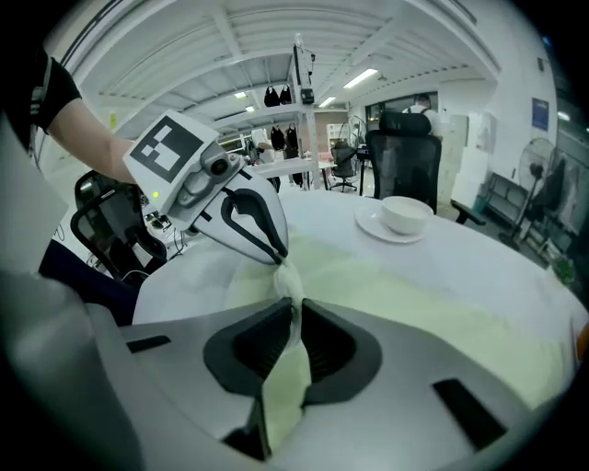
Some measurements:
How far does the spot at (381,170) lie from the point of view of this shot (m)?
0.739
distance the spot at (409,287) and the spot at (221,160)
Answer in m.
0.273
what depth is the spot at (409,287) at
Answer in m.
0.152
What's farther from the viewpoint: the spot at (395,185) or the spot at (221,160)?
spot at (395,185)
